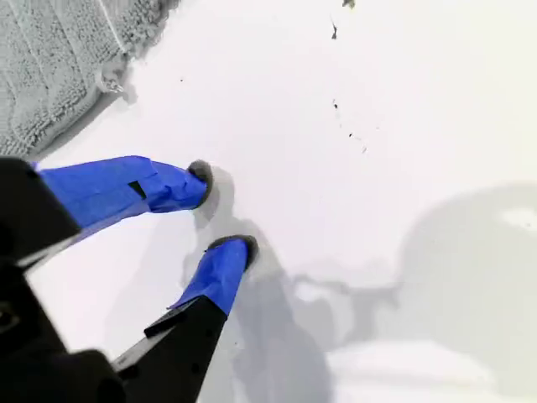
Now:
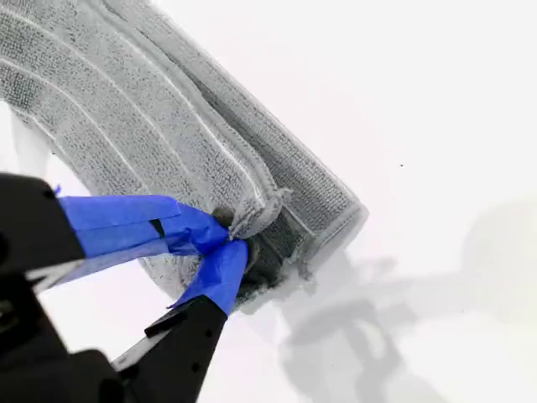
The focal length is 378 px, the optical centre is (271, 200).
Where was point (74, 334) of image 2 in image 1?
out of view
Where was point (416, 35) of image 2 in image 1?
out of view
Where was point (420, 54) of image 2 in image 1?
out of view
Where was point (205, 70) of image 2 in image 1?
out of view
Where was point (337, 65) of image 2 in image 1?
out of view
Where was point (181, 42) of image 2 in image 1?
out of view
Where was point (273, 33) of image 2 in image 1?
out of view
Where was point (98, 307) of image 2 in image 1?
out of view
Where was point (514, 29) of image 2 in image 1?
out of view
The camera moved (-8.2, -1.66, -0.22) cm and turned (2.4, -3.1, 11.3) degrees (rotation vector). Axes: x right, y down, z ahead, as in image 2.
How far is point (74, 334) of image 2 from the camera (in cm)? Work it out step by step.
Match in image 1: out of view, so can't triangulate
Estimated depth ≈ 29.9 cm
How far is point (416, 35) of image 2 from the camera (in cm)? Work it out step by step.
Match in image 1: out of view, so can't triangulate
Estimated depth ≈ 14.8 cm
